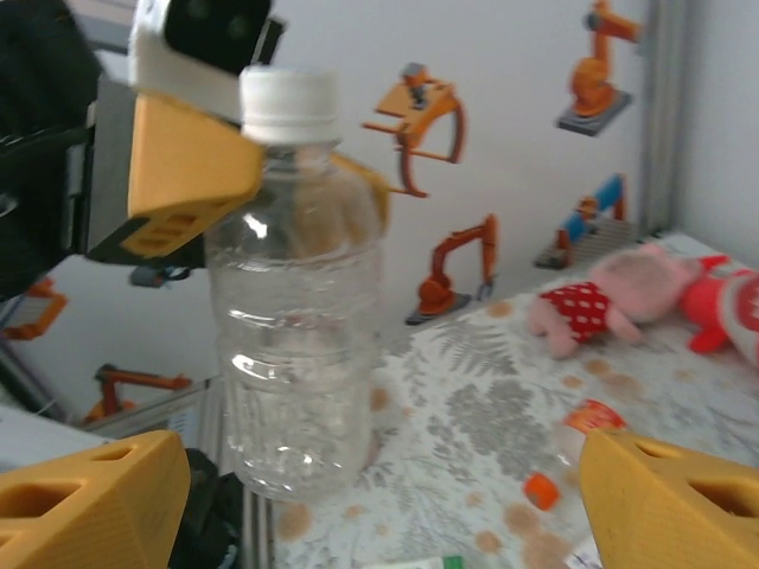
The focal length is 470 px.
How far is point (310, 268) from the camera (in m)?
0.149
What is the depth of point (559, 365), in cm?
59.5
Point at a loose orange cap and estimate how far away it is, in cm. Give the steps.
Location: (540, 488)
Edges: (531, 501), (552, 480)
Size in the image = sqrt((552 - 531)**2 + (501 - 480)**2) = 30 px
Physical size ~ 2.7 cm
Distance from the camera = focal length * physical size / size in the image = 470 * 2.7 / 30 = 42.3 cm
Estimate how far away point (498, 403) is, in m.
0.573
